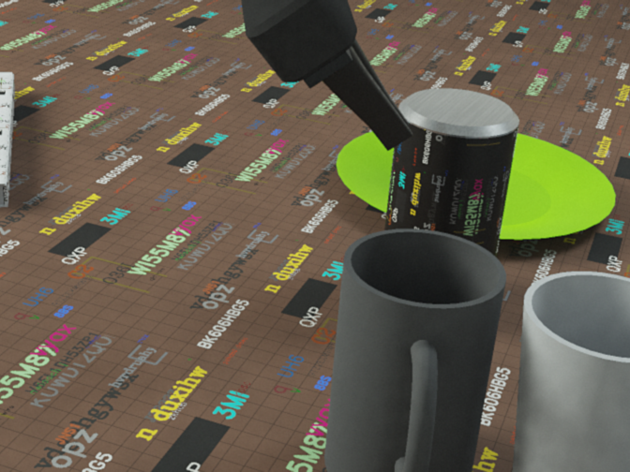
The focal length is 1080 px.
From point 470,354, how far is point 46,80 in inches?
23.37

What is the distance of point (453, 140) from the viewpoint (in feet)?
1.83

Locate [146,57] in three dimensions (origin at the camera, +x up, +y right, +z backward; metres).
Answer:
(0.165, -0.155, -0.997)

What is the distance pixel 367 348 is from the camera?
44.2cm

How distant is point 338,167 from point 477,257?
301 millimetres

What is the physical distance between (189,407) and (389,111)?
0.17m

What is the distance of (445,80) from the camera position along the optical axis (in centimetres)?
100.5

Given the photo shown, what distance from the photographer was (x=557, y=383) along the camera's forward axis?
1.377ft

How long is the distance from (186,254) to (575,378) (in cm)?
31.4

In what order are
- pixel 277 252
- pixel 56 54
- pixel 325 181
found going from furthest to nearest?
pixel 56 54 > pixel 325 181 > pixel 277 252

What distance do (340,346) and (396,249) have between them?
0.05m

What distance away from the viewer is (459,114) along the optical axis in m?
0.57

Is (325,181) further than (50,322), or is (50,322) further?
(325,181)

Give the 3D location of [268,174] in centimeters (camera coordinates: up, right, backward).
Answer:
(4.5, -3.4, -78.3)

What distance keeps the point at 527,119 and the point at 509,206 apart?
0.20 m

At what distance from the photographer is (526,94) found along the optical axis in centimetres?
98.7

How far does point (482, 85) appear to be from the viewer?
1.00m

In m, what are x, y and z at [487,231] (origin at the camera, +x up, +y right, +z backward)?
(0.002, 0.095, -0.590)

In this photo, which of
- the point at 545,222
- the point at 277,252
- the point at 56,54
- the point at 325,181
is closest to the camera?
the point at 277,252

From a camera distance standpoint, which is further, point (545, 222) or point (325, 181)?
point (325, 181)

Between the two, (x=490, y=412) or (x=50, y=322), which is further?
(x=50, y=322)

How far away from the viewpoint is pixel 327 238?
700 millimetres

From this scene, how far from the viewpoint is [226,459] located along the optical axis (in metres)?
0.49
